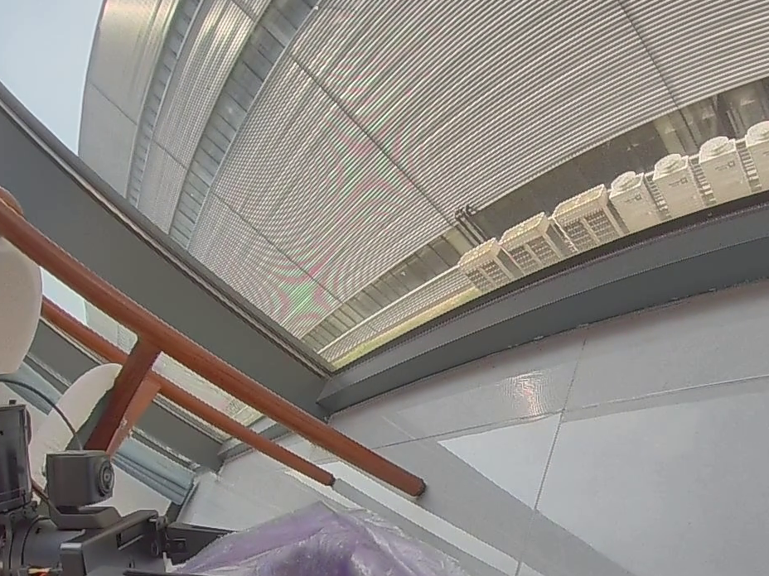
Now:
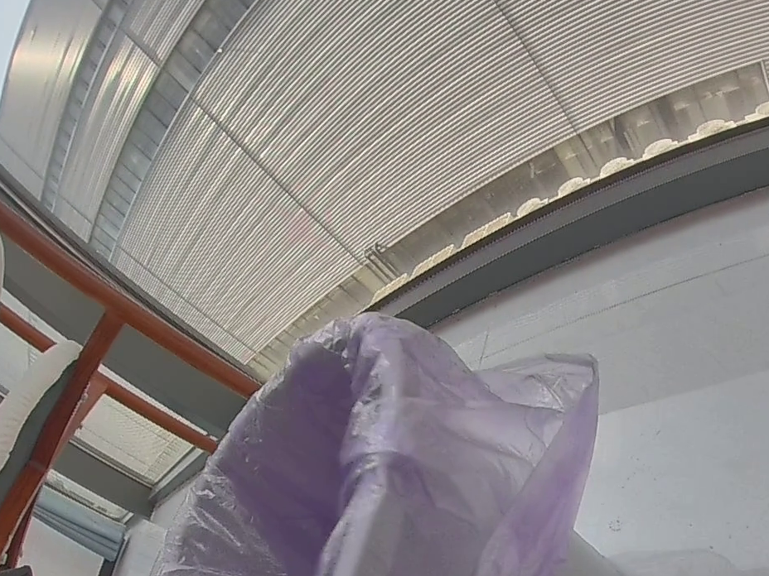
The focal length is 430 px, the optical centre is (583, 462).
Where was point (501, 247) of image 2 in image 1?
[596, 271]
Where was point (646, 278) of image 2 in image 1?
[768, 350]
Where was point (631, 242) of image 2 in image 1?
[751, 292]
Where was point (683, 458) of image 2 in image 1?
out of view
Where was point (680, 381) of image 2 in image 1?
out of view
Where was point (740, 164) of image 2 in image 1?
out of view
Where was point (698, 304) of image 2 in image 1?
out of view
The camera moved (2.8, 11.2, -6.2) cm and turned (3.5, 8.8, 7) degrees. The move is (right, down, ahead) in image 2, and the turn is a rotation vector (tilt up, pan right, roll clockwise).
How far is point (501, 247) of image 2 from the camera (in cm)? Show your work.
In image 1: (596, 271)
Lens distortion: too large to triangulate
Depth ≈ 58.1 cm
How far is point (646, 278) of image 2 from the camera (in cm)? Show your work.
In image 1: (768, 350)
Lens distortion: too large to triangulate
Depth ≈ 46.4 cm
